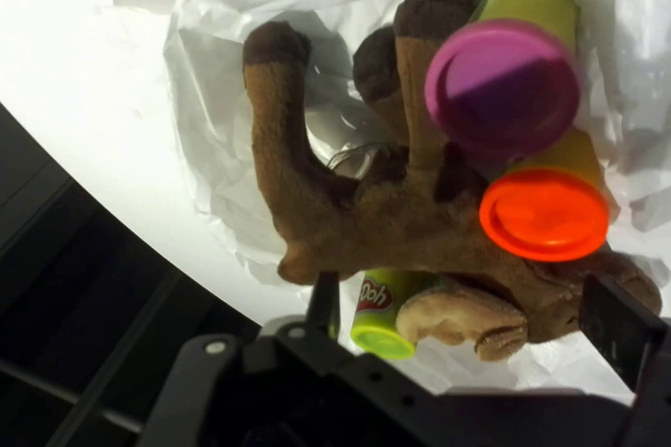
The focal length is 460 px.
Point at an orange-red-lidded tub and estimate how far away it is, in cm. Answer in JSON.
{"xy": [545, 214], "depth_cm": 18.7}
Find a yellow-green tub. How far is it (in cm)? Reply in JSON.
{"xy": [383, 320], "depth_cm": 23.9}
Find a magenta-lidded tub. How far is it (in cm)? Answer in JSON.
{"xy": [504, 87], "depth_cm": 15.1}
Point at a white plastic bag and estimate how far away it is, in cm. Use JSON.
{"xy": [666, 124], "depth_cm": 16.2}
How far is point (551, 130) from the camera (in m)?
0.156
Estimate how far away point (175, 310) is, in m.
1.294
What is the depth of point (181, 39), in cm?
20.0
